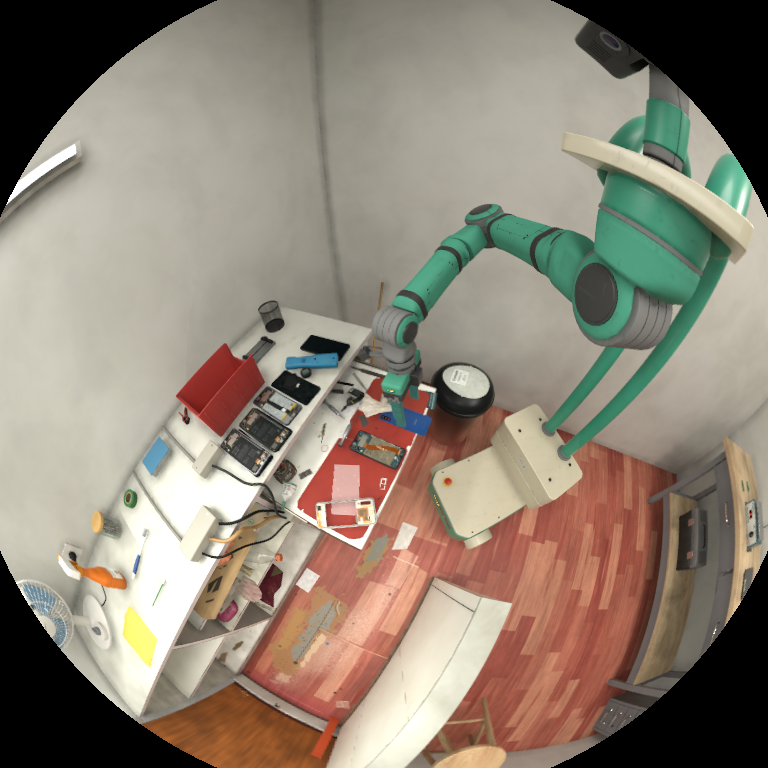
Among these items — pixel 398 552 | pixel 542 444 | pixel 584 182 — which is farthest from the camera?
pixel 398 552

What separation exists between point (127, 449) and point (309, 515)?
653mm

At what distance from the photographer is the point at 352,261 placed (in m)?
1.236

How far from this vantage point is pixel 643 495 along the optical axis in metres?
1.015

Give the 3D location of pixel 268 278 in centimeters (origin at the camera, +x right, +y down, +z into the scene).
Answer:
(-47.6, -43.5, 90.4)

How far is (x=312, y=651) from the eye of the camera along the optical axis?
69.1cm

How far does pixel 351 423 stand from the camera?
763 millimetres

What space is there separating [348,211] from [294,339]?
702 mm

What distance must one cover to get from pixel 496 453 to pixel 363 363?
31.32 inches

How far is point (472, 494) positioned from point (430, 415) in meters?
0.484

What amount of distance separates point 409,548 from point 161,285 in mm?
1467

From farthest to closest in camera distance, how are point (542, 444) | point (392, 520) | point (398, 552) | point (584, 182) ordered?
point (392, 520), point (398, 552), point (542, 444), point (584, 182)

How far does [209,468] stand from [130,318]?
0.487 metres

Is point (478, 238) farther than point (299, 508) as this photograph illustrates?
No

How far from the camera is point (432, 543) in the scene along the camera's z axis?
1075mm

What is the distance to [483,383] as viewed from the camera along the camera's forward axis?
1.106 meters

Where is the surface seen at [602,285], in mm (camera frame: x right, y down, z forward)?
(244, -110, 191)

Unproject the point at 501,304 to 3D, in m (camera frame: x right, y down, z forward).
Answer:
(0.551, -0.373, 1.055)

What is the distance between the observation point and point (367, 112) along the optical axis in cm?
59.0

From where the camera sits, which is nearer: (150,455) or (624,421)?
(150,455)

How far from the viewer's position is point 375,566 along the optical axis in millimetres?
1009

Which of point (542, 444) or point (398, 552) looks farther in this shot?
point (398, 552)

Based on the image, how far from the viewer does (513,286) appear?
96.1 centimetres
